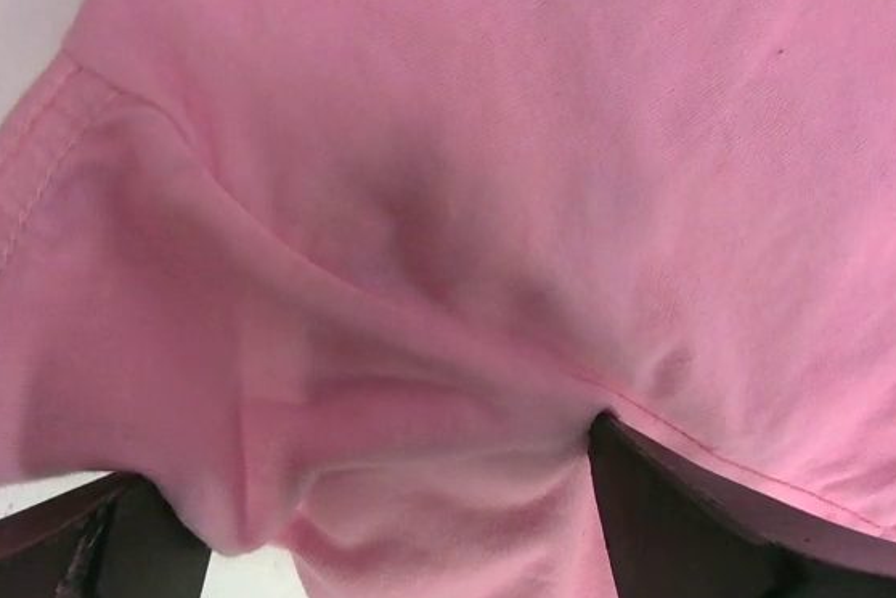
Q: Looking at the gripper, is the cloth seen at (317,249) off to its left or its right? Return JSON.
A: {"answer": "left"}
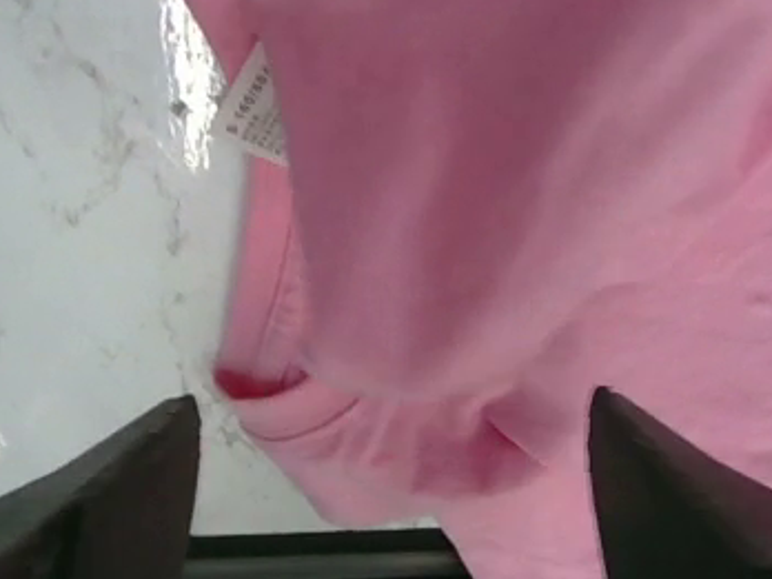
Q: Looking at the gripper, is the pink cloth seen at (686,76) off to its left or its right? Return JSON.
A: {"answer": "right"}
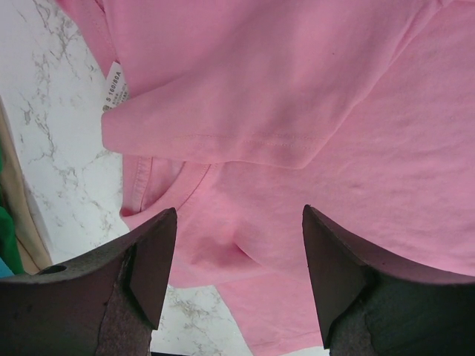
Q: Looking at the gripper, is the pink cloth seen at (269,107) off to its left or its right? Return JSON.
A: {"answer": "right"}
